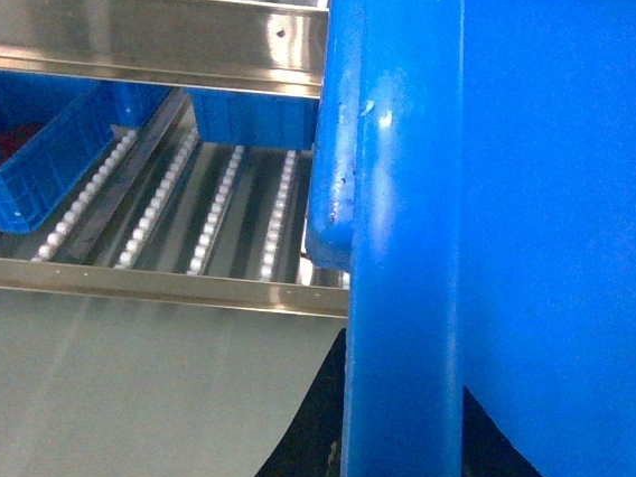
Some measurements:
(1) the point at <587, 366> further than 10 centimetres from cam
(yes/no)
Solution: yes
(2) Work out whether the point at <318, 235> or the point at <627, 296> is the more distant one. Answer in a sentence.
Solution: That's the point at <627, 296>.
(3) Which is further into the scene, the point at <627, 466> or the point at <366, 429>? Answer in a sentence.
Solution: My answer is the point at <627, 466>.
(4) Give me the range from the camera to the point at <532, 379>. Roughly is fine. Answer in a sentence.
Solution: It's about 20 centimetres away.
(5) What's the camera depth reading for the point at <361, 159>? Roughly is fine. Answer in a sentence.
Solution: The depth is 7 centimetres.
